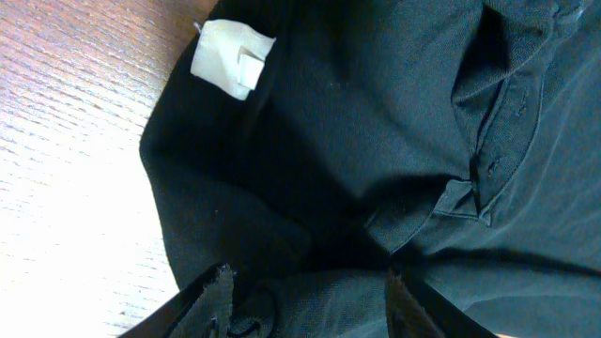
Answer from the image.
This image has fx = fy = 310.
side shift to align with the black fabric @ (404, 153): Right 6 cm.
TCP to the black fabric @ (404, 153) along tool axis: 9 cm.
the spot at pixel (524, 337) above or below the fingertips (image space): Below.
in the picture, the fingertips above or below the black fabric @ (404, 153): Below.
